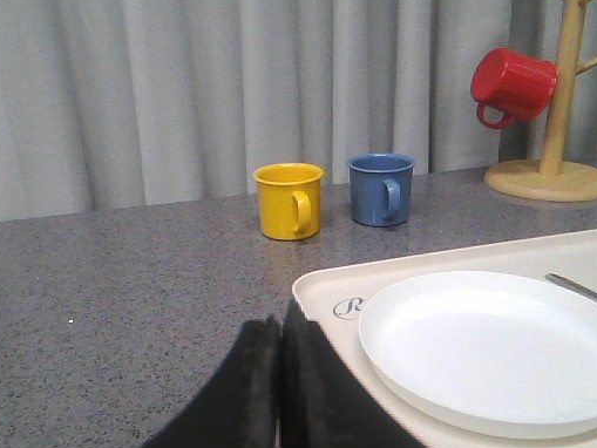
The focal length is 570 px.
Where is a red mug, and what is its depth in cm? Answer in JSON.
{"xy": [515, 83], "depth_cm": 68.2}
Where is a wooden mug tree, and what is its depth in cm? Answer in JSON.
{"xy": [557, 180], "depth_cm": 75.2}
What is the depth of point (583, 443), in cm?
32.9
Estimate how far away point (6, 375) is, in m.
0.420
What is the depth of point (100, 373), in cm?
41.8
